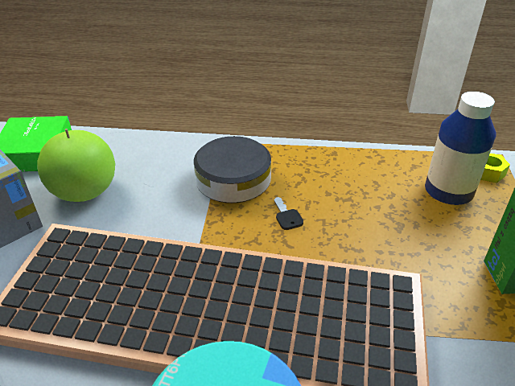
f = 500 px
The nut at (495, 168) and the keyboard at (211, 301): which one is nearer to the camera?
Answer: Looks like the keyboard.
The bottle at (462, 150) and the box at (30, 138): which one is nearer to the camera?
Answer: Looks like the bottle.
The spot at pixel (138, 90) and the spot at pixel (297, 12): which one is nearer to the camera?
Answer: Looks like the spot at pixel (138, 90).
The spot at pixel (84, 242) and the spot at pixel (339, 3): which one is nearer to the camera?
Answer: Looks like the spot at pixel (84, 242).
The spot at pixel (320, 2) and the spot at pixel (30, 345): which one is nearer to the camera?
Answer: Looks like the spot at pixel (30, 345).
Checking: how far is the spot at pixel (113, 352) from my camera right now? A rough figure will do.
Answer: I'd estimate 39 cm.
